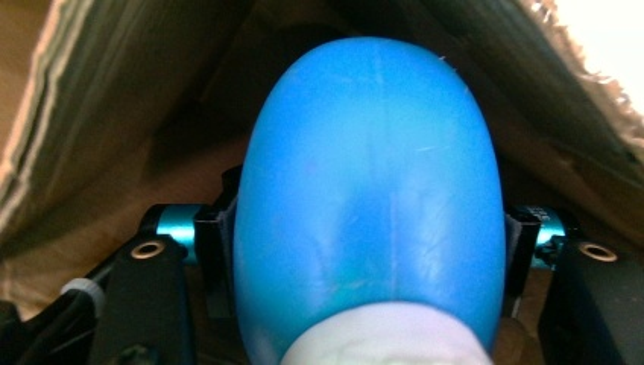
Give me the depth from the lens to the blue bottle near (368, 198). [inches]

2.4 in

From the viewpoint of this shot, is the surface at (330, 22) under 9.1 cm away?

no

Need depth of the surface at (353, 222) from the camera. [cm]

6.1 cm

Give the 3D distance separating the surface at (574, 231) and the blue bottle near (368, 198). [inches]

2.3 in

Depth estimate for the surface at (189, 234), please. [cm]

8.0 cm

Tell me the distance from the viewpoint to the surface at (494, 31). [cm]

6.0 cm

